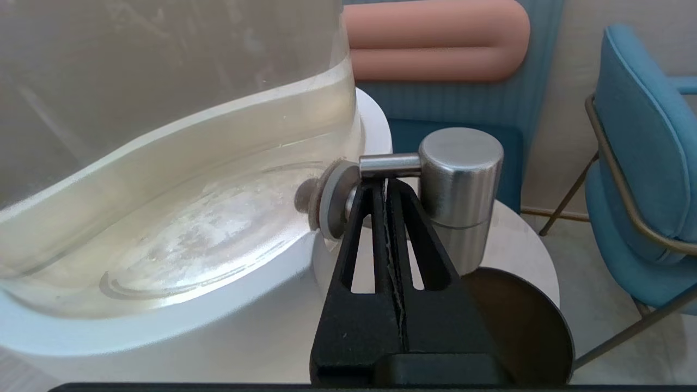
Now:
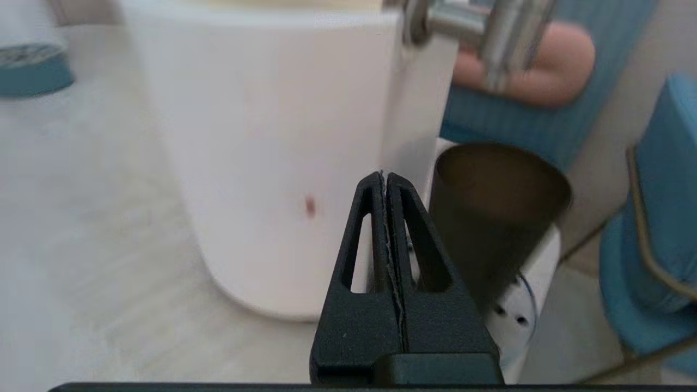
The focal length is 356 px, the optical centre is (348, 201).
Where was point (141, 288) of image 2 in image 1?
out of view
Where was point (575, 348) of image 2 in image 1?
[589, 301]
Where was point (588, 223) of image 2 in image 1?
[568, 176]
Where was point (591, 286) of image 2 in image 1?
[587, 234]
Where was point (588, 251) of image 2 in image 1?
[576, 202]
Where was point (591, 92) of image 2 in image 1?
[535, 55]
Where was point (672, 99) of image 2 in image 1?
[616, 56]
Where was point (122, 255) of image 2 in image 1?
out of view
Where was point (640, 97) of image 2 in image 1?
[583, 48]
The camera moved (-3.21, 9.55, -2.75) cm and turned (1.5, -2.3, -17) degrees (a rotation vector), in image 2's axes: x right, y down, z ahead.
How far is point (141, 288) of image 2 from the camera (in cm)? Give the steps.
Same point in image 1: out of view, so can't triangulate
Depth ≈ 34.3 cm
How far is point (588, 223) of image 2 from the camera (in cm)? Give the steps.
Same point in image 1: (568, 176)
Lens distortion: small
Without the rotation = (568, 176) rotated by (-1.5, 2.3, 17) degrees = (585, 254)
Parallax in y = 254 - 223 = 31 px
Pixels from centre = 254 - 201 = 53 px
Depth = (focal length · move down - pixels from centre · move ahead) / parallax = (356 · 9.55 - 53 · (-2.75)) / 31 = (3399.8 - (-145.75)) / 31 = 3545.55 / 31 = 114.4 cm
